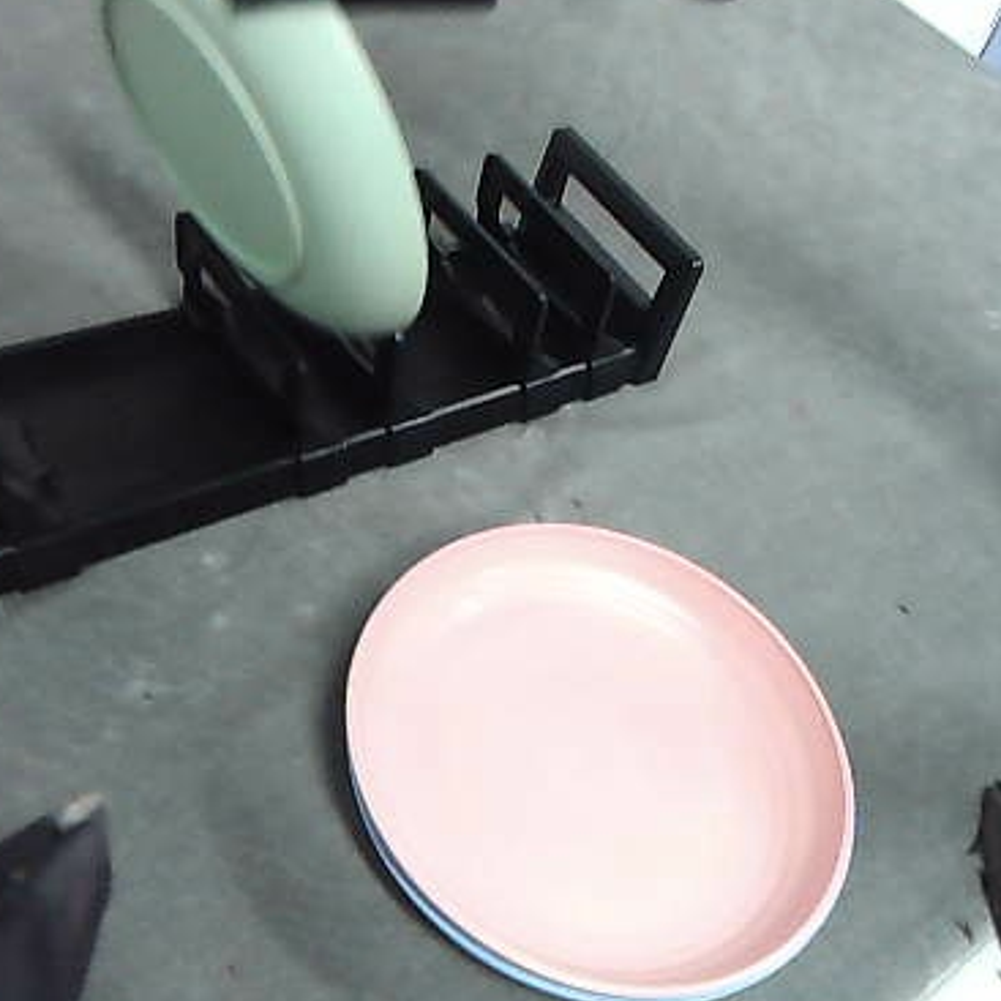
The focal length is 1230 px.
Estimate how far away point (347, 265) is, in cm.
42.9
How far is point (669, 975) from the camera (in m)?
0.428
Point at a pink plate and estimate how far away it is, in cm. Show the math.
Pixel: (601, 762)
Opposite edges: (382, 599), (816, 925)
Size in the image = sqrt((816 - 382)^2 + (925 - 599)^2) = 543 px
Actual size: about 19.9 cm
Distance from the camera = focal length * actual size / size in the image = 1230 * 19.9 / 543 = 45.1 cm
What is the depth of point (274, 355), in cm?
53.1
